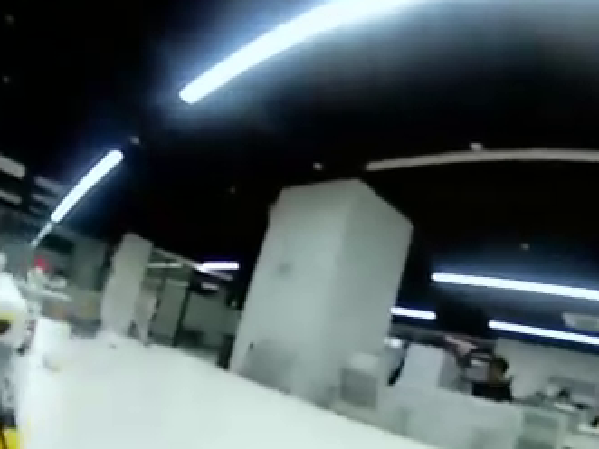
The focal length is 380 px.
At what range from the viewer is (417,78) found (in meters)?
2.31

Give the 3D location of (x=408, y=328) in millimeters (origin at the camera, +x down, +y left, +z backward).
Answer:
(1440, -1519, -5013)

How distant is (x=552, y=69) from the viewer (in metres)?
1.78

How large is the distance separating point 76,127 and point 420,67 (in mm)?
3586

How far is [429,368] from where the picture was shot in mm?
2580

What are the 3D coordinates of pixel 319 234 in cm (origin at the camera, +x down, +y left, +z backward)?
(9.2, -18.2, -348.8)

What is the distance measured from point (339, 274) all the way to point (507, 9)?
246.9 cm

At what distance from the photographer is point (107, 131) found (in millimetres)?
3682

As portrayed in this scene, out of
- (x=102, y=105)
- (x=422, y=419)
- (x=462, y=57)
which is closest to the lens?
(x=422, y=419)

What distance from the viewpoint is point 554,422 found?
4.402 feet

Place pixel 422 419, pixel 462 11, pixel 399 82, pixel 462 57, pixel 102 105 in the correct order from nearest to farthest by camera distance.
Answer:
pixel 422 419, pixel 462 11, pixel 462 57, pixel 399 82, pixel 102 105

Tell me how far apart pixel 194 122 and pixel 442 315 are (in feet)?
12.61

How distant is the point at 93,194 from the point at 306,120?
3.64 meters

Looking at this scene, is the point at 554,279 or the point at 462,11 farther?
the point at 554,279

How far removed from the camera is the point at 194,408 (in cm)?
68.1

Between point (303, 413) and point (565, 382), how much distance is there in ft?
14.18

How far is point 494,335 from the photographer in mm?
4300

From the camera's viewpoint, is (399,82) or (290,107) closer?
(399,82)

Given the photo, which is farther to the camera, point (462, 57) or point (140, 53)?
point (140, 53)

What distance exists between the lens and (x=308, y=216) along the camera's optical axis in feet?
12.01

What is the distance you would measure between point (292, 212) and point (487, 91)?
86.97 inches

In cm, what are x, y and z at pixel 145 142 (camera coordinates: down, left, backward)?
(-94.2, 163.0, -375.9)

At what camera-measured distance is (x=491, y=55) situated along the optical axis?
6.259 feet
